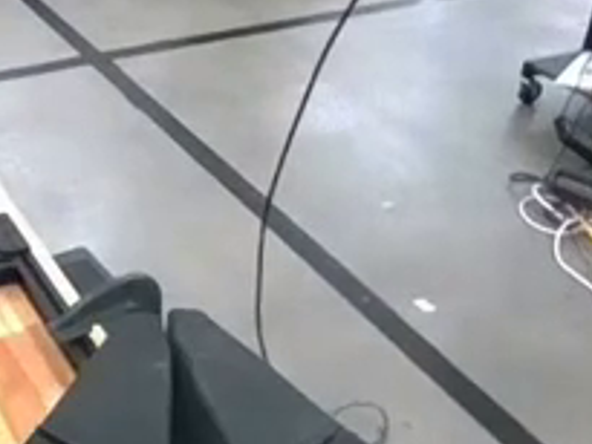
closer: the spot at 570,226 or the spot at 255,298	the spot at 255,298
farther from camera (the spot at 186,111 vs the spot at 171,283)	the spot at 186,111
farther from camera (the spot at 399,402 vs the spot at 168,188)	the spot at 168,188
